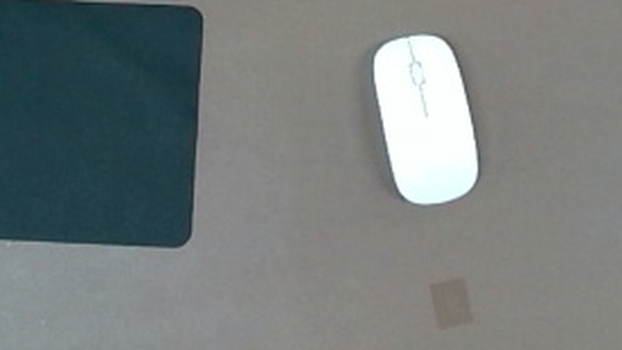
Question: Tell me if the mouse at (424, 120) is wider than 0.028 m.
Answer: yes

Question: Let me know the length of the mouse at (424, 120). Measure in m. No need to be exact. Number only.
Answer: 0.11

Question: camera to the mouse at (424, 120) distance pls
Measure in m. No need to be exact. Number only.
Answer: 0.58

